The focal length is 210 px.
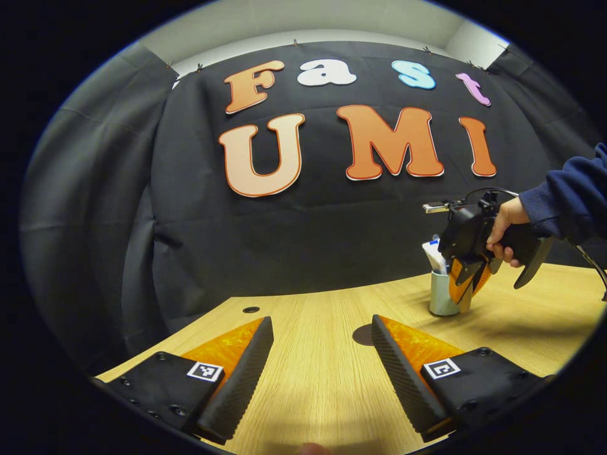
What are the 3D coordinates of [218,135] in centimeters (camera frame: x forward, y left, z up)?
(64.2, 32.6, 39.0)

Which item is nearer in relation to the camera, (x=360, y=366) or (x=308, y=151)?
(x=360, y=366)

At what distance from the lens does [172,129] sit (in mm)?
618

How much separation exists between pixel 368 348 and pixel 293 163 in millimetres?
601

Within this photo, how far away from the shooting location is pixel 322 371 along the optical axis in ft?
0.785

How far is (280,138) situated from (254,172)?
6.18 inches

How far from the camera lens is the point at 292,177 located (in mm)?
624

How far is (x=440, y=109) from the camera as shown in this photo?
53.3 cm

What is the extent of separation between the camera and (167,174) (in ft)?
2.053

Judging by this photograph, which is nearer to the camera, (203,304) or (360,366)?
(360,366)

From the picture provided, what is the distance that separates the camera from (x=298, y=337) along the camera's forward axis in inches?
14.29

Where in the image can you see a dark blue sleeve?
(576, 193)

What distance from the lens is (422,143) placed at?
0.563 m

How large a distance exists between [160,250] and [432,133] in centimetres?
109.9

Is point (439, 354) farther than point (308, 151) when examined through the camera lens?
No

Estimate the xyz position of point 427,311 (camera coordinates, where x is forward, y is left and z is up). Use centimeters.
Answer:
(36.4, -28.0, -22.2)

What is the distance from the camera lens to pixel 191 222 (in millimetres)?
649

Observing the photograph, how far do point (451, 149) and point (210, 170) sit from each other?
890 mm
